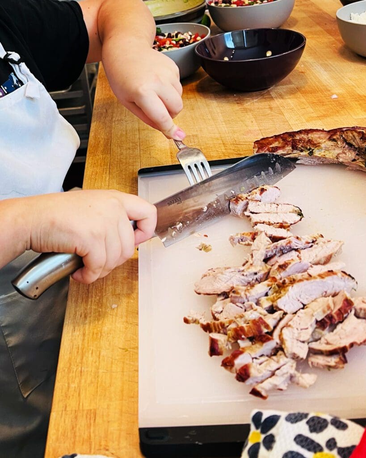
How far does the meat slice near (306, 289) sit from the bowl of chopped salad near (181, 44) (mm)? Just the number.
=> 588
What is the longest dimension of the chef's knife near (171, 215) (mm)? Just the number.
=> 328
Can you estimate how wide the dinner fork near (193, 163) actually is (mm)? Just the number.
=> 29
